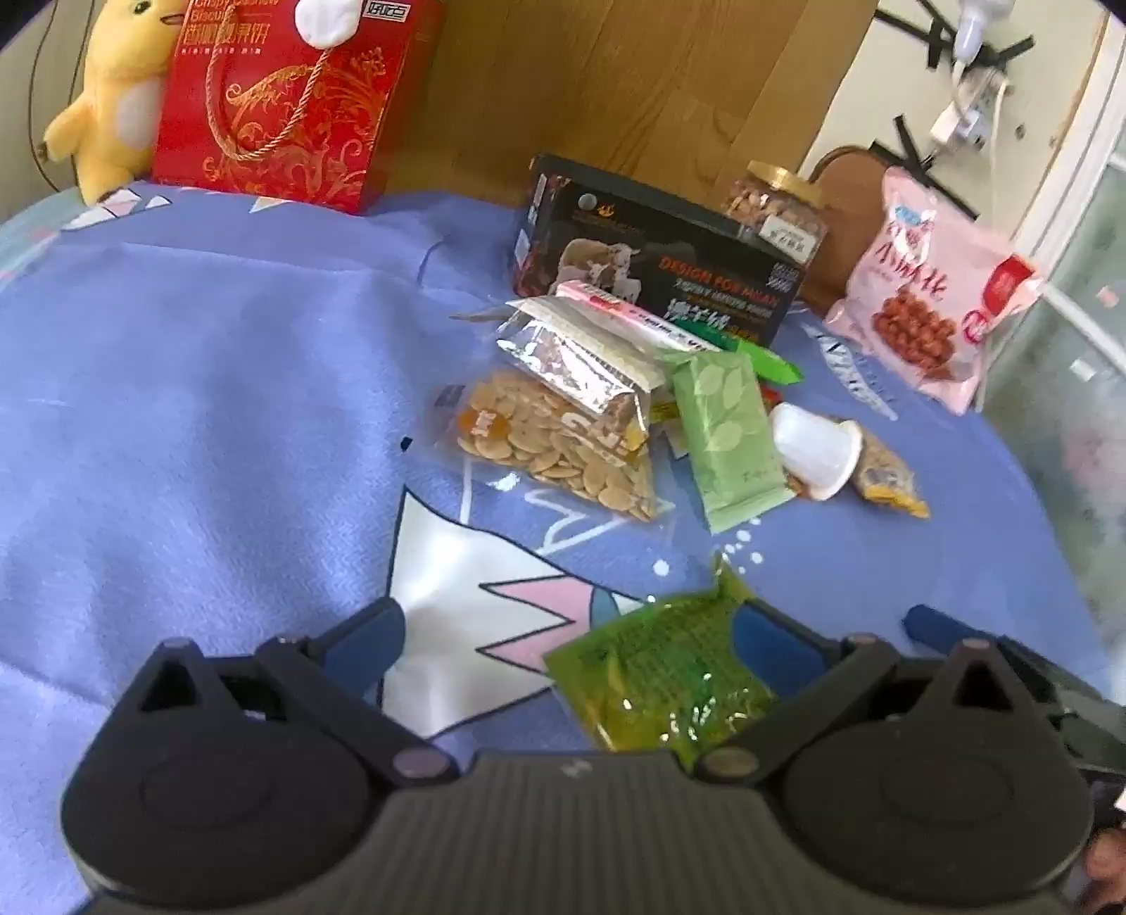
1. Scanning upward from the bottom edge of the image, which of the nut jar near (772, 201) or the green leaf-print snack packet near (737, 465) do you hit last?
the nut jar
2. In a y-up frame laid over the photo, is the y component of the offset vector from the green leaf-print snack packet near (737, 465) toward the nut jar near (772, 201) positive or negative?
positive
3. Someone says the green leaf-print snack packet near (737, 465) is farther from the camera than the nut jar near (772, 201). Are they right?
no
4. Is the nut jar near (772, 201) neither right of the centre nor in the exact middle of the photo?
no
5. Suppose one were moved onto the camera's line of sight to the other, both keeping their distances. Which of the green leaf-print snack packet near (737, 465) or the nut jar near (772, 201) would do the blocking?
the green leaf-print snack packet
